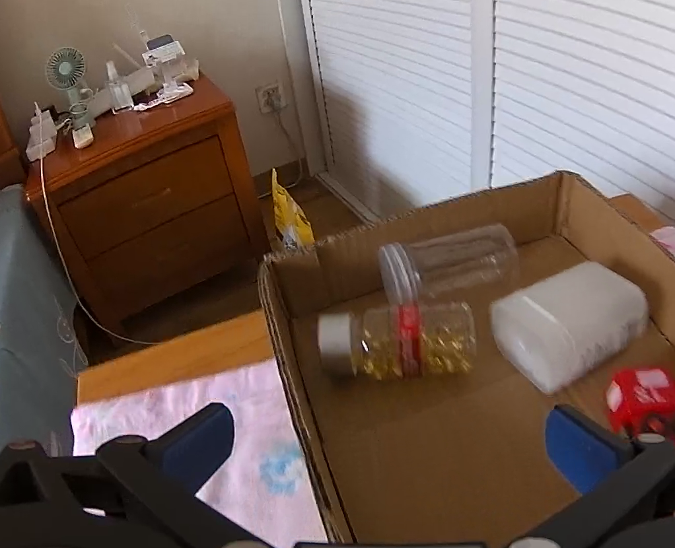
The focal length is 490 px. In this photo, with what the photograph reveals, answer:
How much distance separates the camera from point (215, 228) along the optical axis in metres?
1.107

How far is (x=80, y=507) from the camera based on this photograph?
67 millimetres

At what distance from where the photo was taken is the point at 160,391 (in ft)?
1.122

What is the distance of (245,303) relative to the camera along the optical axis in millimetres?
1192

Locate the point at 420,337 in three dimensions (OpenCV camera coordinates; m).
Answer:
(0.047, 0.036, 0.277)

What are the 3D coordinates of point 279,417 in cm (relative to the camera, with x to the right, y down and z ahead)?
(-3.9, 9.4, 31.3)

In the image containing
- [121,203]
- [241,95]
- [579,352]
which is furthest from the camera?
[241,95]

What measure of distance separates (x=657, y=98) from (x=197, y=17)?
3.736 ft

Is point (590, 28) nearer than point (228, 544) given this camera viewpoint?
No

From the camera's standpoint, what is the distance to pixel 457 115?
837mm

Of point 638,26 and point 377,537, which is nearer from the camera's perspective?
point 377,537

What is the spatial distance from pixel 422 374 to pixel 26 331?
2.143 feet

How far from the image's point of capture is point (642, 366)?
0.879ft

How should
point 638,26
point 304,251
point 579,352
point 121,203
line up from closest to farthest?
point 579,352 < point 304,251 < point 638,26 < point 121,203

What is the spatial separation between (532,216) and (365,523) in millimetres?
262

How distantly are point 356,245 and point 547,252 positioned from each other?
15.9 cm

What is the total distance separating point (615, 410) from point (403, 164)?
93.9cm

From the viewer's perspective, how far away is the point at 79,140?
91.4 centimetres

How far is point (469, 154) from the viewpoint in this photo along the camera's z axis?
85.2 cm

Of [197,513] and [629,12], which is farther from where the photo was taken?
[629,12]

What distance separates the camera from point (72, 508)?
0.217ft

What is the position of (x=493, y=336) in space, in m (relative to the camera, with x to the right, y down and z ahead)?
(0.104, 0.042, 0.317)

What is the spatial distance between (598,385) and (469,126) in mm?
645
